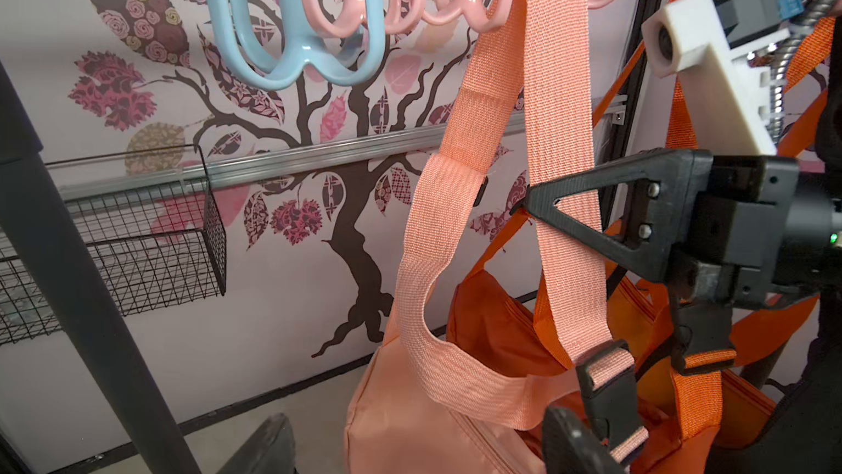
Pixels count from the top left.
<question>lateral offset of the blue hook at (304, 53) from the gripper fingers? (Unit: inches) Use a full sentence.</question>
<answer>The TCP must translate sideways to align with the blue hook at (304, 53), by 1.8 inches to the left.</answer>
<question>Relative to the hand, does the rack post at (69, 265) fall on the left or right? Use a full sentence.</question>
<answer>With the gripper as reference, the rack post at (69, 265) sits to the left.</answer>
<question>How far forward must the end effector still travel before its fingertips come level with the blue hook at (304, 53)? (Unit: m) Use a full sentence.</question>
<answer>In the gripper's forward direction, the gap from the tips to the blue hook at (304, 53) measures 0.108 meters.</answer>
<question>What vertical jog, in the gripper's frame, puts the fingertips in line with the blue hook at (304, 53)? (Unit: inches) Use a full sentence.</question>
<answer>For the arm to point straight at the blue hook at (304, 53), its up/down shift in the gripper's frame is 3.1 inches up.</answer>
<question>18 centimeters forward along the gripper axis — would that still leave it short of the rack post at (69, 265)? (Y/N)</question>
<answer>N.</answer>
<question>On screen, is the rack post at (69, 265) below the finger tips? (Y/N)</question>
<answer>N.</answer>
